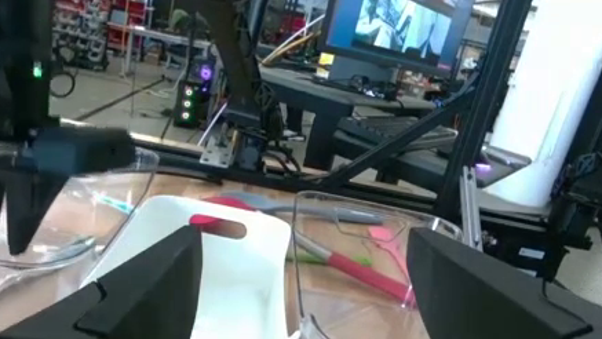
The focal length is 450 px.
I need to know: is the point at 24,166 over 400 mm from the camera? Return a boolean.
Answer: false
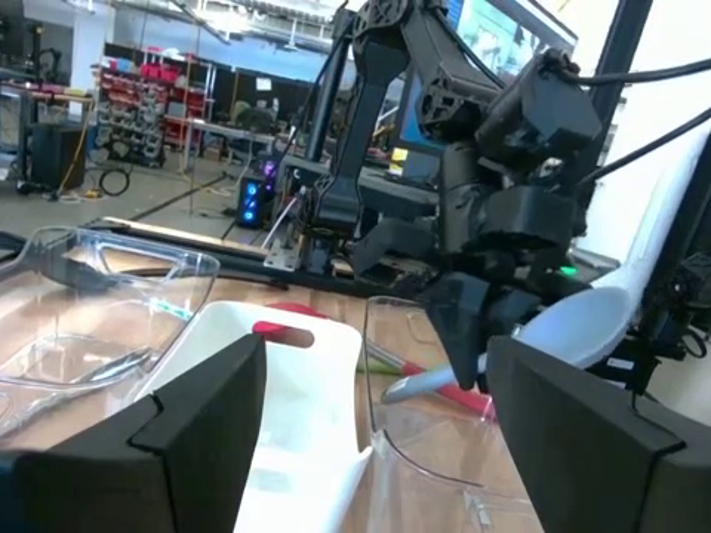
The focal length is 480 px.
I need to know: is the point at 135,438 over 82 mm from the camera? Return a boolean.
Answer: false
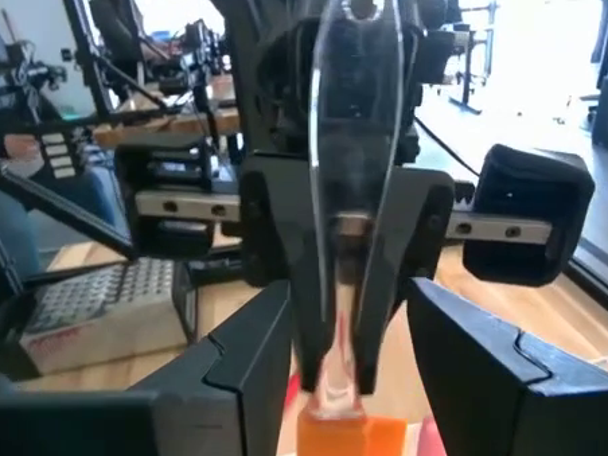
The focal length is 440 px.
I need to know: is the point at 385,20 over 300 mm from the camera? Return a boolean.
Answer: false
